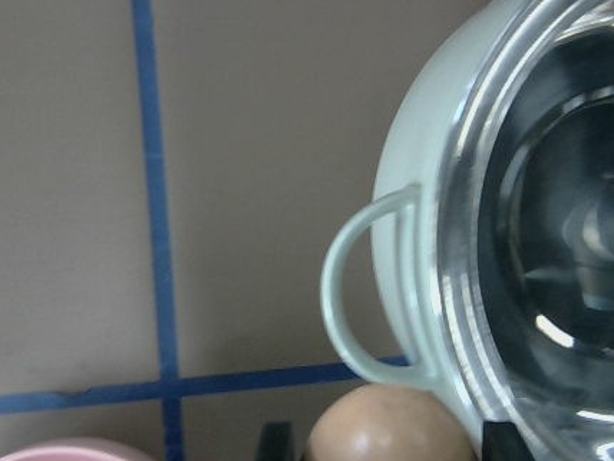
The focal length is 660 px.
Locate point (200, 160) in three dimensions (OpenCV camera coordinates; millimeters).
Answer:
(-55, -37, 348)

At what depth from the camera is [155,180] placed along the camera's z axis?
34.8 cm

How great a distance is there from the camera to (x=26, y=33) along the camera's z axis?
0.340 metres

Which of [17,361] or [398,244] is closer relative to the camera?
[398,244]

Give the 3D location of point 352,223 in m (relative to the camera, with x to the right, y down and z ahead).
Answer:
(0.017, -0.003, 0.248)

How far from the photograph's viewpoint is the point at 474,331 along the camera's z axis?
226mm

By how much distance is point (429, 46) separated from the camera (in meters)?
0.347

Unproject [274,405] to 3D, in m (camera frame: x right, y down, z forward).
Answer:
(-0.017, 0.094, 0.359)

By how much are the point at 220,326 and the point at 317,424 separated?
0.653ft

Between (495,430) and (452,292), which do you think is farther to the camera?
(452,292)

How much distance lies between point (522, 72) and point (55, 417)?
288mm

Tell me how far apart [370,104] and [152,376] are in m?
0.184

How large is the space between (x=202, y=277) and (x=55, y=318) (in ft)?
0.258

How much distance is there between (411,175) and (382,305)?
0.365 ft

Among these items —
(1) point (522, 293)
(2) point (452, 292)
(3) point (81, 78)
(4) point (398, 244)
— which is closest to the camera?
(2) point (452, 292)

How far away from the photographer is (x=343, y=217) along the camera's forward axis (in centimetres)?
35.3

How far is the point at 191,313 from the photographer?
35.4 cm

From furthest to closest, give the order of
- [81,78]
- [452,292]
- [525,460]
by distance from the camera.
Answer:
[81,78] > [452,292] > [525,460]

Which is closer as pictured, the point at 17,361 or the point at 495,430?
the point at 495,430

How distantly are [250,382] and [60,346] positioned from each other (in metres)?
0.100

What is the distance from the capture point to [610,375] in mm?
316

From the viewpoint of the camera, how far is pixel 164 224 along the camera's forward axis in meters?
0.350

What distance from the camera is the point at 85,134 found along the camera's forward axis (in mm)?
345
